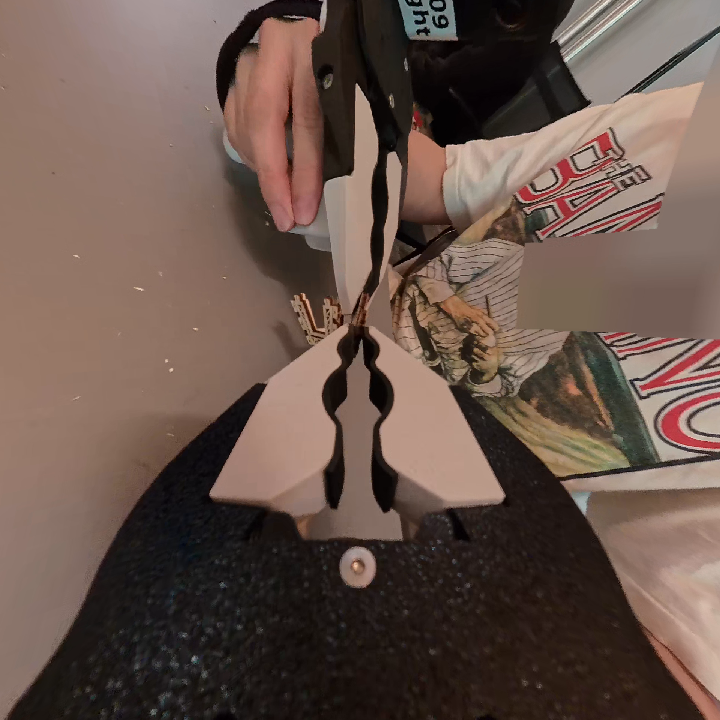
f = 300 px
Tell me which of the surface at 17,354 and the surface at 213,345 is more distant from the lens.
The surface at 213,345
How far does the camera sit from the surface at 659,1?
~220.1 centimeters
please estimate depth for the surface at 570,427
~26.9 centimeters
